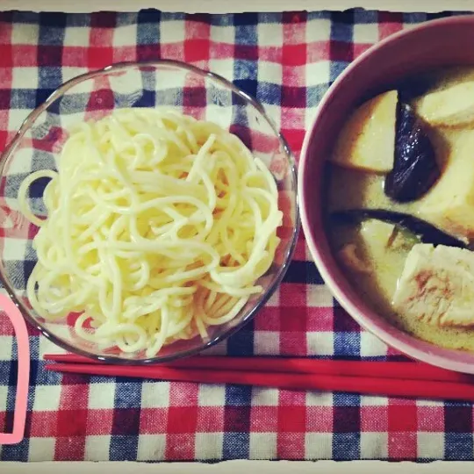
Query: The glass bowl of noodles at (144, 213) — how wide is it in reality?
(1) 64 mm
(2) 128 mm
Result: 2
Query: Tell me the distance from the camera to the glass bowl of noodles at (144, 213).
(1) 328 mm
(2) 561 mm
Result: 1
